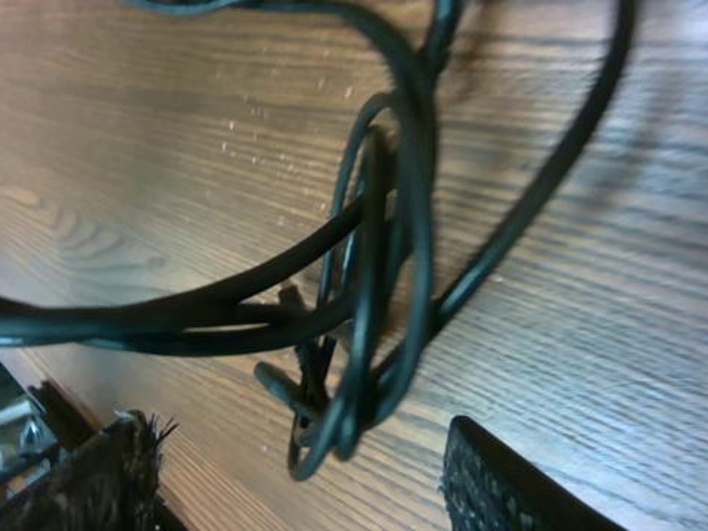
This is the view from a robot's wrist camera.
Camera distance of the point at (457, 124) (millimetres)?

Along the camera's viewing axis, the point at (457, 124) is 147 mm out.

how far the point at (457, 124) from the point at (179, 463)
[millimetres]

The estimated distance from the point at (179, 463) to the point at (457, 124) is 291 mm.

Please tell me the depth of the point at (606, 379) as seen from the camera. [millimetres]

Measured from the camera, the point at (606, 379) is 140 mm away.

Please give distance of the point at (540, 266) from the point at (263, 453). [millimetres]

The real-world distance between the point at (540, 266) and the point at (263, 453) is approximately 180 mm.

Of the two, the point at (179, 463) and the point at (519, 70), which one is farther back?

Of the point at (179, 463) and the point at (519, 70), the more remote from the camera is the point at (179, 463).

